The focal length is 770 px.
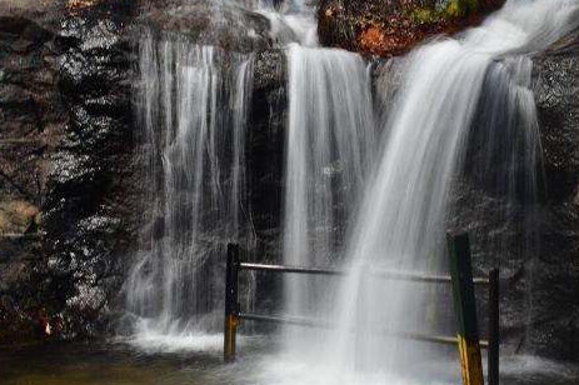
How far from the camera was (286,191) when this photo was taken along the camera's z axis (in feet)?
27.7

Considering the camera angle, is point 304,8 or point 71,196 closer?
point 71,196

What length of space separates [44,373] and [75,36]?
13.7 ft

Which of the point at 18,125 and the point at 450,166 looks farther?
the point at 18,125

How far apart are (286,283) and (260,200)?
976mm

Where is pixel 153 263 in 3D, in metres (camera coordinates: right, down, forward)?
(-1.52, 0.79, 8.69)

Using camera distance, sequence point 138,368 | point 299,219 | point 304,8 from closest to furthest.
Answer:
point 138,368 < point 299,219 < point 304,8

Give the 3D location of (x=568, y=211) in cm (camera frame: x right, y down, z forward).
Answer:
(263, 18, 717)

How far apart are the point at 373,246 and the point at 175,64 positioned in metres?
3.27

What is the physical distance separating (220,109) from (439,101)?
2521 millimetres

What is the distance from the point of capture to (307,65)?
8443 millimetres

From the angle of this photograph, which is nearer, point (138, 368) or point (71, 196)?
point (138, 368)

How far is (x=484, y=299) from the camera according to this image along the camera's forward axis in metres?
7.39

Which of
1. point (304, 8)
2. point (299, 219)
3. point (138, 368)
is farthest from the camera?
point (304, 8)

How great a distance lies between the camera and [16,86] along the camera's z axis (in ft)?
30.1

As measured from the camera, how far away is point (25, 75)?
9.19 meters

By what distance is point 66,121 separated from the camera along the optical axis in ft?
29.9

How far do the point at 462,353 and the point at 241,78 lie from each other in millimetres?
5847

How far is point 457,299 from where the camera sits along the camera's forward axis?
10.8ft

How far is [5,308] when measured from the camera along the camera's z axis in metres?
8.33

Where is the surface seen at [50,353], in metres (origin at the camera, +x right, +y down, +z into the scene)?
(-2.31, 1.56, 7.61)

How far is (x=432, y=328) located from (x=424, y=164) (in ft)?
5.29

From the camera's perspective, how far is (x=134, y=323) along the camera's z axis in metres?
8.46
